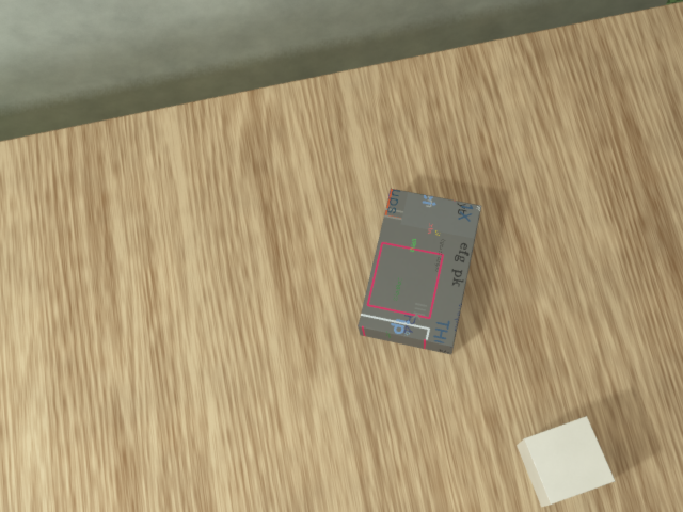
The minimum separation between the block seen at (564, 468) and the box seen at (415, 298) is 81 mm.
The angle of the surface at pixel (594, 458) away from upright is 90 degrees.
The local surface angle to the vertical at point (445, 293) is 90 degrees.
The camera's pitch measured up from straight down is 19 degrees.
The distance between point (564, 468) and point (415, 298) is 158 mm.
